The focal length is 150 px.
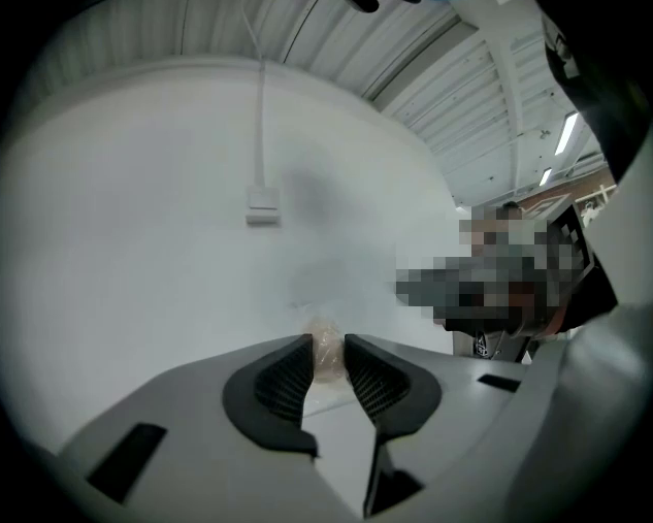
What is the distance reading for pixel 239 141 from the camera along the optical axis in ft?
1.236

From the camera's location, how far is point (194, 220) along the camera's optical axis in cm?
29.6

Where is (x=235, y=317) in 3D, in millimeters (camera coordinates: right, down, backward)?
(-204, 126, -310)

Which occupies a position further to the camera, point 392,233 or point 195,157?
point 392,233

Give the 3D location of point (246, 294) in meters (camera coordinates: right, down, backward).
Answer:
(-0.185, 0.077, -0.331)

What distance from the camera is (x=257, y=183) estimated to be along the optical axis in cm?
38.7

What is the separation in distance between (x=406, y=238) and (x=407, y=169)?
580 mm

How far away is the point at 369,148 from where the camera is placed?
0.710 metres

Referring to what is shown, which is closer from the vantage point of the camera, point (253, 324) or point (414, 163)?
point (253, 324)

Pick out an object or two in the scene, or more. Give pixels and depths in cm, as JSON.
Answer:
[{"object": "wall socket", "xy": [263, 215], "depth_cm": 34.7}]

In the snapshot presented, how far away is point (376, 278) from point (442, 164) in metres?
2.657

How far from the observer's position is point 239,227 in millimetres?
349

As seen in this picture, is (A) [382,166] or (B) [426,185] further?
(B) [426,185]

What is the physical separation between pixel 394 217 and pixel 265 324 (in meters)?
0.666

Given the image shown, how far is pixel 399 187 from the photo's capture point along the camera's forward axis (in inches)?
29.91

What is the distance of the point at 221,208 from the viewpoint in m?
0.332

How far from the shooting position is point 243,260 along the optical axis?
0.342m

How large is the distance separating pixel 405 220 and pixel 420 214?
0.207 metres
